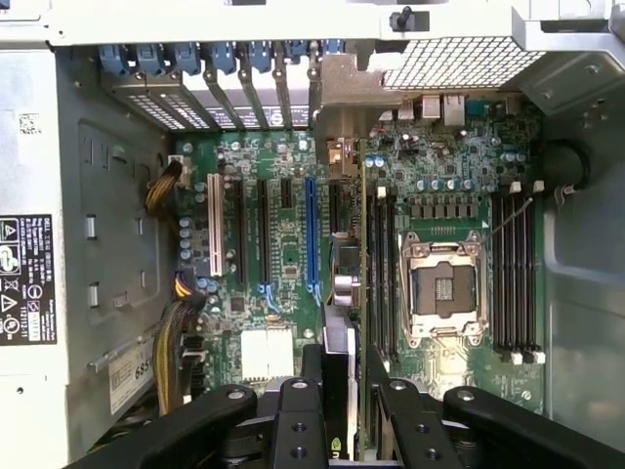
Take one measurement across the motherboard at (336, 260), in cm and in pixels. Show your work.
Actual size ≈ 32.0 cm
Endpoints: (178, 264), (541, 256)
Size in the image = √((541 − 178)² + (264 − 256)²) = 363 px
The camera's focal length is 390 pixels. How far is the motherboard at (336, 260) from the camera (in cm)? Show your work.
Depth = focal length × actual size ÷ size in the image = 390 × 32.0 ÷ 363 = 34.4 cm
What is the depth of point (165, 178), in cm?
26.9
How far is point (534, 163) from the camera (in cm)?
33.9
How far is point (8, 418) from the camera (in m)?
0.193
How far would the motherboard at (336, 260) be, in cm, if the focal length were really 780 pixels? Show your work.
Depth = focal length × actual size ÷ size in the image = 780 × 32.0 ÷ 363 = 68.8 cm
